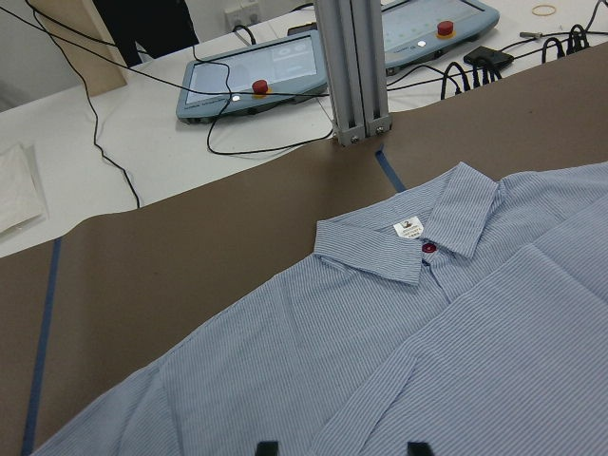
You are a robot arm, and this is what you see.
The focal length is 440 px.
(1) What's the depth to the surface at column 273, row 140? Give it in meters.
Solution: ~0.767 m.
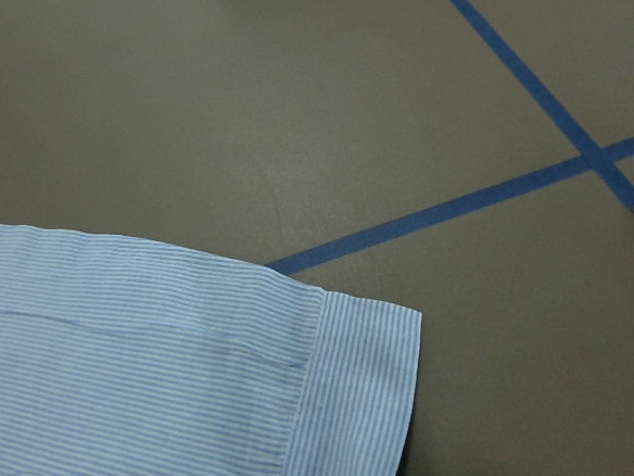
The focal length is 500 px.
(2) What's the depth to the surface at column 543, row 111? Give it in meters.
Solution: ~0.270 m.
